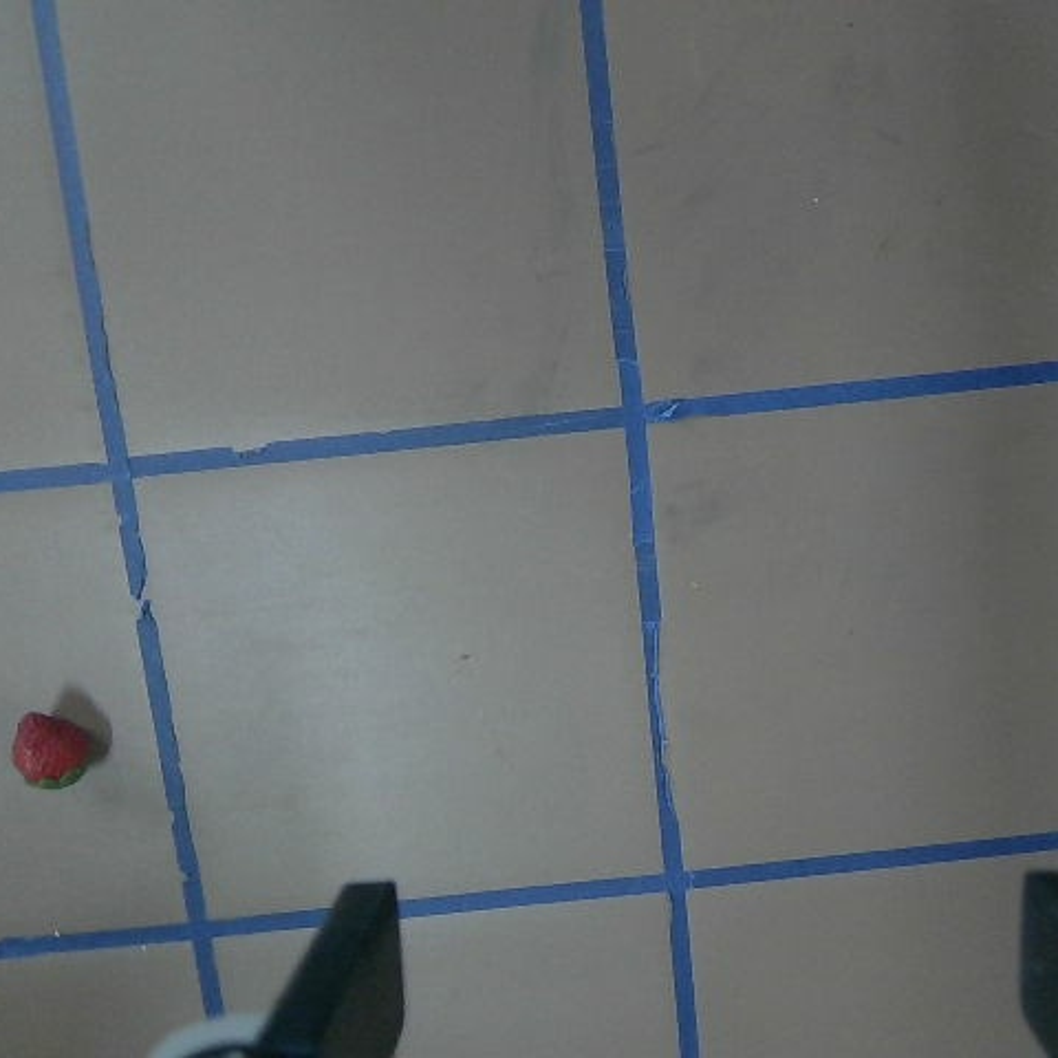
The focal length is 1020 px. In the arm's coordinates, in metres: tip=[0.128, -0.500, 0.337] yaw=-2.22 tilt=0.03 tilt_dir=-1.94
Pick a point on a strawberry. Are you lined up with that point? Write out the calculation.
Strawberry: at (54, 750)
Where the gripper would land: (640, 584)
Error right in the picture ≈ -0.276 m
Error up in the picture ≈ -0.069 m
Picture right, in the arm's axes = (cos(yaw), sin(yaw)) = (cos(-2.22), sin(-2.22)) = (-0.605, -0.797)
Picture up, in the arm's axes = (-sin(yaw), cos(yaw)) = (0.797, -0.605)
Move = error right * picture right + error up * picture up = -0.276 * (-0.605, -0.797) + (-0.069) * (0.797, -0.605) = (0.112, 0.262) m
Goal = tip + move = (0.128, -0.500) + (0.112, 0.262) = (0.240, -0.238) m
Length of the move = sqrt(0.112^2 + 0.262^2) = 0.285 m
Lined up (within 0.02 m)? 0.285 >= 0.02, so no
